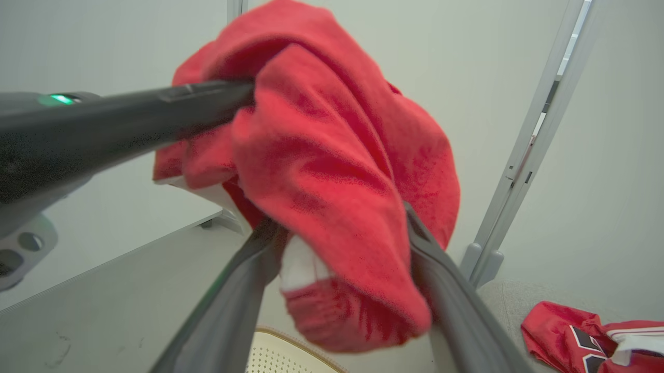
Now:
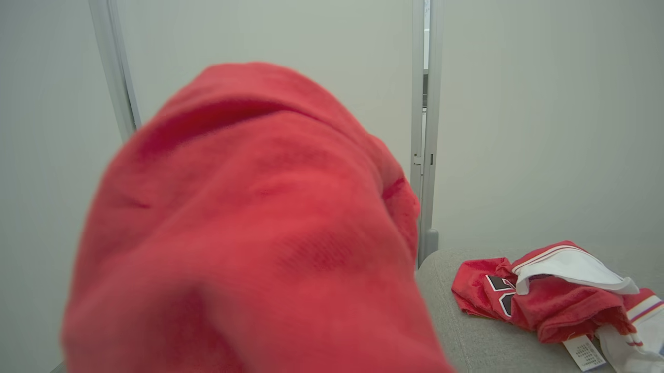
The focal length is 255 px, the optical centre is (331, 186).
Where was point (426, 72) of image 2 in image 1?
[558, 79]
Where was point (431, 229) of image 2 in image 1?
[498, 251]
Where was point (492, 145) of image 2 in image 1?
[607, 183]
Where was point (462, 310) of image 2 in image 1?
[531, 351]
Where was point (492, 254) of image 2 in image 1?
[577, 304]
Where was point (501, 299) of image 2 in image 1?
[585, 358]
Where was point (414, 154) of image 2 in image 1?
[509, 166]
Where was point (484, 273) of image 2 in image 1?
[567, 323]
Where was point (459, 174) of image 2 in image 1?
[554, 204]
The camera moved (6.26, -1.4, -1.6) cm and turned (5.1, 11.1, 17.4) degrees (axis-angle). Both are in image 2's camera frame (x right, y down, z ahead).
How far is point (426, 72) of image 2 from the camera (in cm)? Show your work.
Match in image 1: (558, 79)
Lens distortion: too large to triangulate
Depth by eye ≈ 74.4 cm
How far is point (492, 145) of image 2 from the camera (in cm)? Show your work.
Match in image 1: (607, 183)
Lens distortion: too large to triangulate
Depth by eye ≈ 76.7 cm
